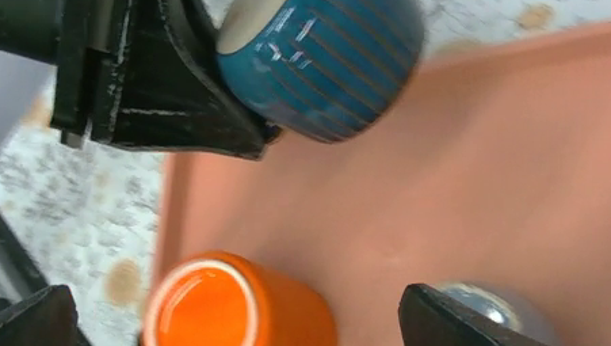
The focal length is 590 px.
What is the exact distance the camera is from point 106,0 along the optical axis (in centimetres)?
22.2

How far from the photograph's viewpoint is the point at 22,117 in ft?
2.209

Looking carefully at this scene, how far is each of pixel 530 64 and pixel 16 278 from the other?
0.468m

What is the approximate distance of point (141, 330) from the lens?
0.422 metres

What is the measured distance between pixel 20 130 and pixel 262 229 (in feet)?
1.149

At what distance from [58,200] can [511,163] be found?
40.1 cm

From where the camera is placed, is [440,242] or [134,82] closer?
[134,82]

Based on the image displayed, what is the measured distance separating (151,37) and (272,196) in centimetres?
19.7

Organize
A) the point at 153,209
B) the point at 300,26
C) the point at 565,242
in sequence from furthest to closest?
the point at 153,209
the point at 565,242
the point at 300,26

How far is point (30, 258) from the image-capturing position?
531mm

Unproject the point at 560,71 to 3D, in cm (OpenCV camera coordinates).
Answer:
(14.6, -5.8, 36.4)

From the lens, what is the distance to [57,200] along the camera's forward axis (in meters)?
0.542

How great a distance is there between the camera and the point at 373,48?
240 millimetres

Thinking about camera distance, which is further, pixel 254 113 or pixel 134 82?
pixel 254 113

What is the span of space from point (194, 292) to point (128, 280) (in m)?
0.179

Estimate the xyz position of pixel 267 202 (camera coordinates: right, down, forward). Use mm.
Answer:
(-28, 22, 419)

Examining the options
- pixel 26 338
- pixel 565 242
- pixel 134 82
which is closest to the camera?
pixel 26 338

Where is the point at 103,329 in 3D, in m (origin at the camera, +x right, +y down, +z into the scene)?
(-0.167, 0.128, 0.460)

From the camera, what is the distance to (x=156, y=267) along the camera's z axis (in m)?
0.414

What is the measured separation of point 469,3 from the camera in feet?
1.406

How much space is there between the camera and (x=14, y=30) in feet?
0.760

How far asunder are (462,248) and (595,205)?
0.071 metres

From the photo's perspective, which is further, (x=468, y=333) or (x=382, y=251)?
(x=382, y=251)
